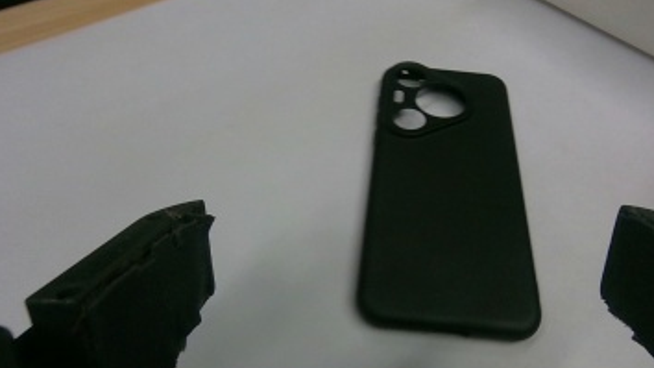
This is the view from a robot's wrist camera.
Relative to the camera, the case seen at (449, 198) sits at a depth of 194 millimeters.
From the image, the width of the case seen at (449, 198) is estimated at 75 millimeters.
